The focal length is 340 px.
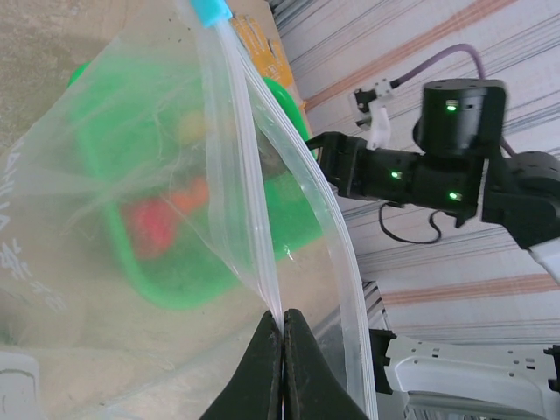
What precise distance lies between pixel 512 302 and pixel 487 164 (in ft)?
1.73

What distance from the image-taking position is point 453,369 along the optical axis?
437 millimetres

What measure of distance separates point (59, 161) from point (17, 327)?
155mm

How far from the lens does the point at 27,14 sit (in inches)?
15.23

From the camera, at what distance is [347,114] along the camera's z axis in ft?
2.66

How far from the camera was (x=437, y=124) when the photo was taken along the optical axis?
30.6 centimetres

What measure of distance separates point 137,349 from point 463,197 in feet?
1.20

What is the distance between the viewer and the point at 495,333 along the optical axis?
708mm

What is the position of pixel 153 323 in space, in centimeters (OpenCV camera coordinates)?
(-13.1, 12.3, 36.3)

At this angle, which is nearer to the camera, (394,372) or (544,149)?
(394,372)

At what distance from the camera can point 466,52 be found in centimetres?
65.0

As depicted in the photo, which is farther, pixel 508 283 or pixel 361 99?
pixel 508 283

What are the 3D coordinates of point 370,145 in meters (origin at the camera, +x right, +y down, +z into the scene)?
(0.102, -0.067, 0.368)

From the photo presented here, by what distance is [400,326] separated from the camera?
32.49 inches

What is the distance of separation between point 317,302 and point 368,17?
61.9 cm

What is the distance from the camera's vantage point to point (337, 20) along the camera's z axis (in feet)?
2.57

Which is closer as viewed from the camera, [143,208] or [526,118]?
[143,208]

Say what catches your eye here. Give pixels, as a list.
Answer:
- zipper (253, 219)
